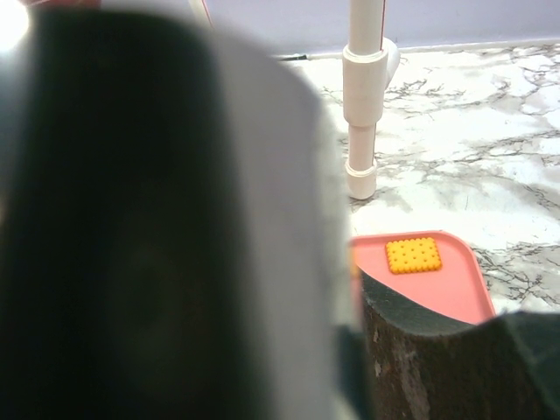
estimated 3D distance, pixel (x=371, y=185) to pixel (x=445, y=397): 0.324 m
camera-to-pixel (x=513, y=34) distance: 0.513 m
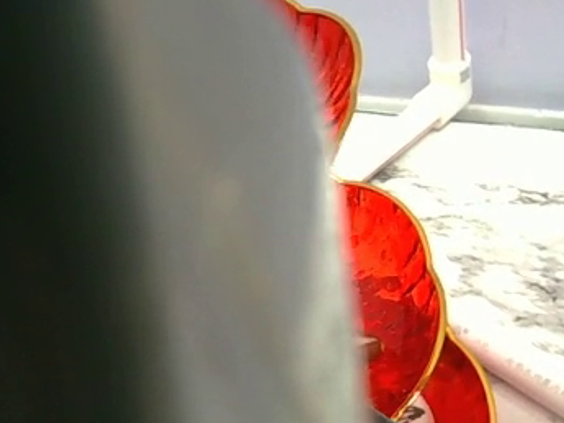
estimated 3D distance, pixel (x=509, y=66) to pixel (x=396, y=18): 0.100 m
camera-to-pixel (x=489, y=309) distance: 0.419 m
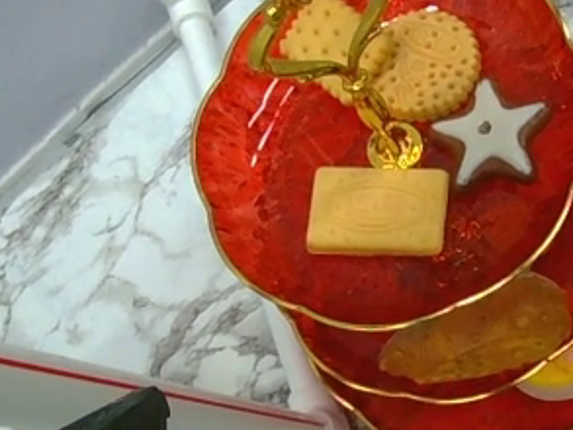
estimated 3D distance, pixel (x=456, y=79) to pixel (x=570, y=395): 0.235 m
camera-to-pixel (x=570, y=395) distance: 0.440 m
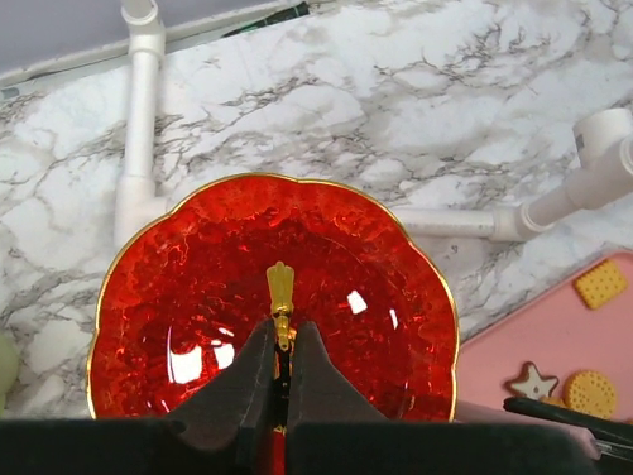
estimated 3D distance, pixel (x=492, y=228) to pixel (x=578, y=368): 0.156 m
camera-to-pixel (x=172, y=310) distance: 0.203 m
